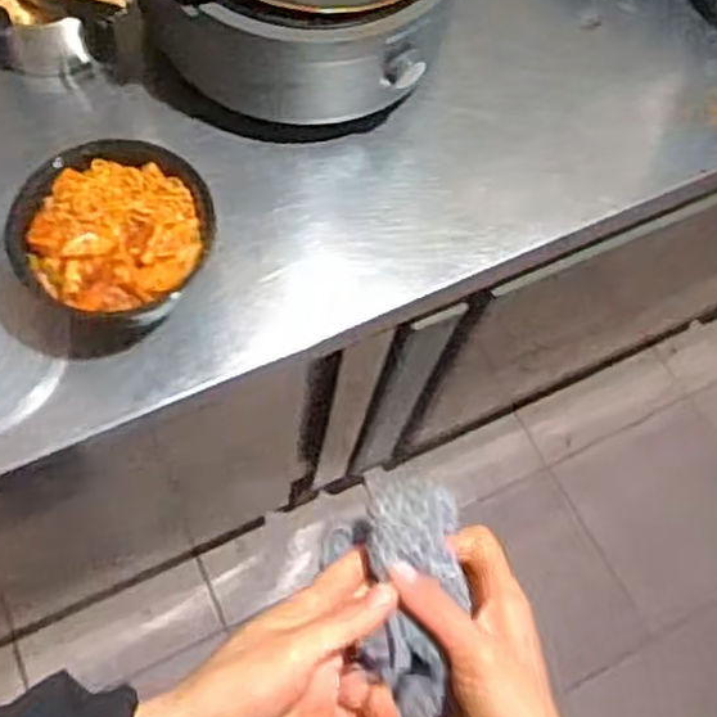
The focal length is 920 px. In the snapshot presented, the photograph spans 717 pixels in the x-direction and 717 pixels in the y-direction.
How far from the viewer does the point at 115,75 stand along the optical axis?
92.2cm

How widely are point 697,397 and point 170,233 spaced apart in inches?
55.84

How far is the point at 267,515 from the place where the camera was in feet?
5.325

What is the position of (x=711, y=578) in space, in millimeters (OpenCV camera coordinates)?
(717, 430, 2058)

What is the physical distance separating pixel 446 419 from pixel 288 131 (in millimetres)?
749

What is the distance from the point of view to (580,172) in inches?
43.53

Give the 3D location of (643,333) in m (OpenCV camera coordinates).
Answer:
(0.505, -0.059, 1.707)

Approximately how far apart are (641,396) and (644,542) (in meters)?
0.388

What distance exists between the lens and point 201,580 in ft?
5.233

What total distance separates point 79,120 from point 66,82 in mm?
42

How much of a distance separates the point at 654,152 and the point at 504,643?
74.2 centimetres

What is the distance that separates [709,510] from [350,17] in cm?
150.0

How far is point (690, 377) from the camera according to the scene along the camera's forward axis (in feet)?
6.245

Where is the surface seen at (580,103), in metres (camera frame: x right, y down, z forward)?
(0.263, -0.310, 1.085)

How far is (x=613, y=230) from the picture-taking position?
94.3cm

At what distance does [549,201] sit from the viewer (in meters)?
0.962

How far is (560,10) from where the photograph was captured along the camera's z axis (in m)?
1.065

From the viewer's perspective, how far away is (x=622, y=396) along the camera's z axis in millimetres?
1876
